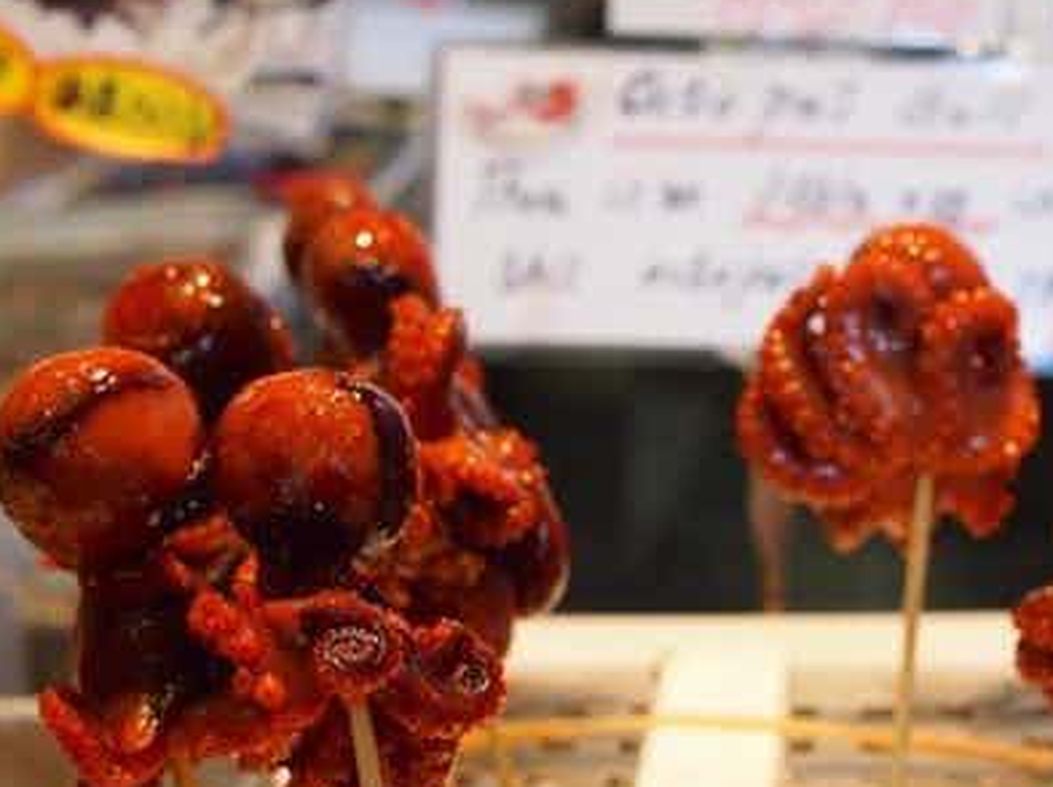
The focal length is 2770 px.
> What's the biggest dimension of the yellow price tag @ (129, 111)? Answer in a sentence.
At its longest, the yellow price tag @ (129, 111) measures roughly 5.5 centimeters.
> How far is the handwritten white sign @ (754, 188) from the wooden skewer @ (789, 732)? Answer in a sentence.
The vector from the handwritten white sign @ (754, 188) to the wooden skewer @ (789, 732) has a length of 18.8 centimeters.
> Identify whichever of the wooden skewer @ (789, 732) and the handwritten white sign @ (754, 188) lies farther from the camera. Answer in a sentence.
Of the wooden skewer @ (789, 732) and the handwritten white sign @ (754, 188), the more distant from the viewpoint is the handwritten white sign.
